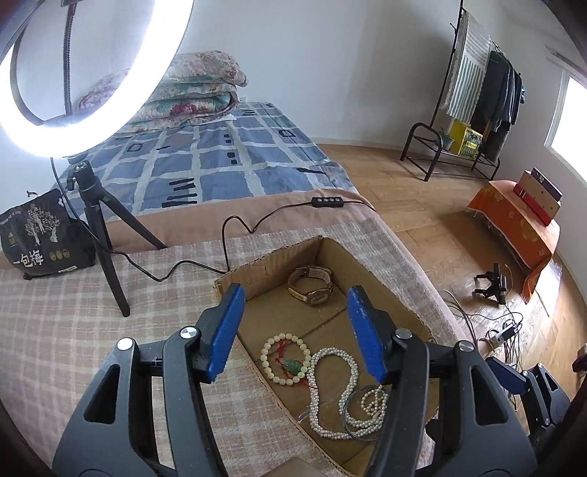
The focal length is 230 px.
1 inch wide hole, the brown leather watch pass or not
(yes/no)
No.

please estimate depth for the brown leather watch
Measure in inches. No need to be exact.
11 inches.

